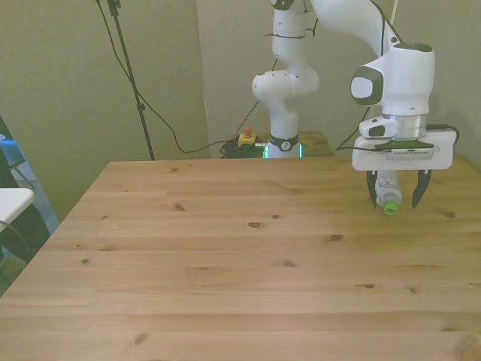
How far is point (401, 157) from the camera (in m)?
0.630
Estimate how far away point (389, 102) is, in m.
0.595
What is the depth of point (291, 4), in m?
0.816
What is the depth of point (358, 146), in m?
0.636
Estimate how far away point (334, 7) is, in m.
0.684
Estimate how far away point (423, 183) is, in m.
0.647
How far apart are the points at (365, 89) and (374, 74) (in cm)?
3.4
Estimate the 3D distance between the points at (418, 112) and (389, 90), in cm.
6.8
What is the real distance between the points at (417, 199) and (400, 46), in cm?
33.0
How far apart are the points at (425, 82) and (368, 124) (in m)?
0.125
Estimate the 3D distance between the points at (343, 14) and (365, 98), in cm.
22.1
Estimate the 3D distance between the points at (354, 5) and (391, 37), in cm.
11.4
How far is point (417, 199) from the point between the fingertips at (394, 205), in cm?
5.0
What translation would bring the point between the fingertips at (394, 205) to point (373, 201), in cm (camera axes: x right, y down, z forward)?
-5.2, -1.1, -0.4
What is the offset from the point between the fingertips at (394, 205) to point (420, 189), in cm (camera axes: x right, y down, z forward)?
3.8, -4.0, -3.9
